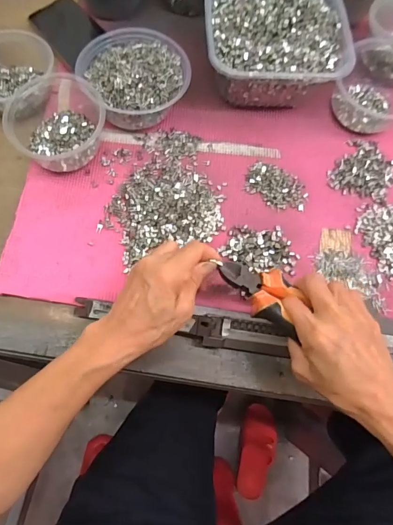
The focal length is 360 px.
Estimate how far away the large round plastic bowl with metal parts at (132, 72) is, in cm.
46.9
